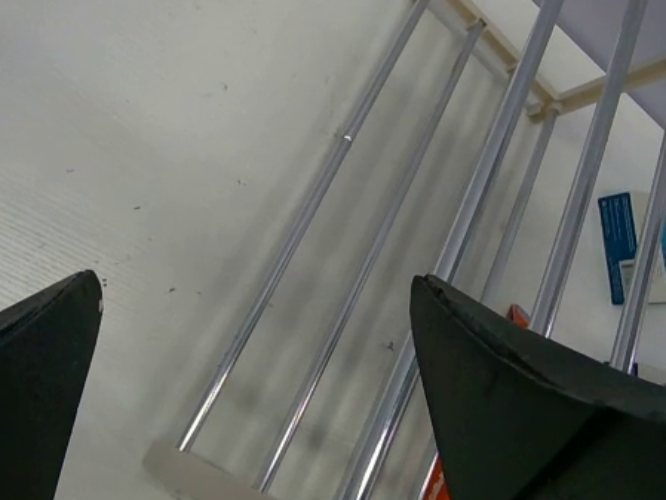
How much distance separates the camera from point <149, 24>?
37.9 cm
How much distance separates the camera from point <407, 189>?
48.2 cm
How much distance separates the camera from point <107, 83>?
35.8 cm
How much distance separates the camera from point <221, 251>?
38.8 cm
